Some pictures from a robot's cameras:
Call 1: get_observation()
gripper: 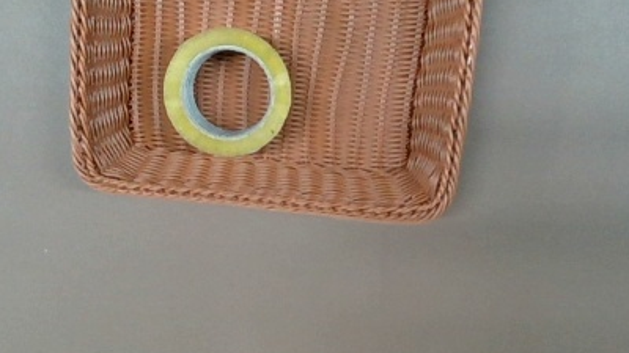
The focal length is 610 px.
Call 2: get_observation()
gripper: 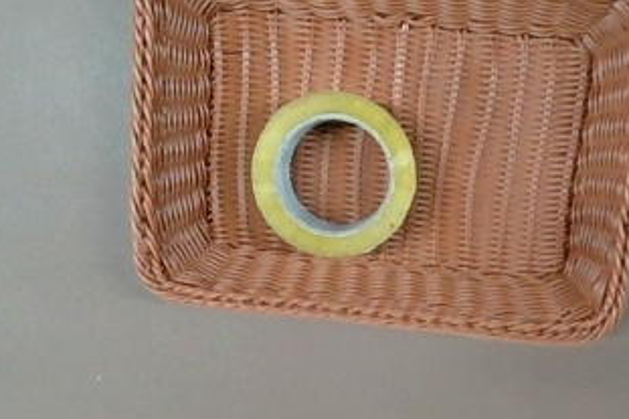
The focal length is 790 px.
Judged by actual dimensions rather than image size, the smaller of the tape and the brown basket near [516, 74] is the tape.
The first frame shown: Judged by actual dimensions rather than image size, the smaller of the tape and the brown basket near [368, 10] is the tape.
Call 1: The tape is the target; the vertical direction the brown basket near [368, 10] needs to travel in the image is down.
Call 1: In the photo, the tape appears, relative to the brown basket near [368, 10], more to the left.
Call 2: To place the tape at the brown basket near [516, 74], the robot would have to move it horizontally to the right in the image.
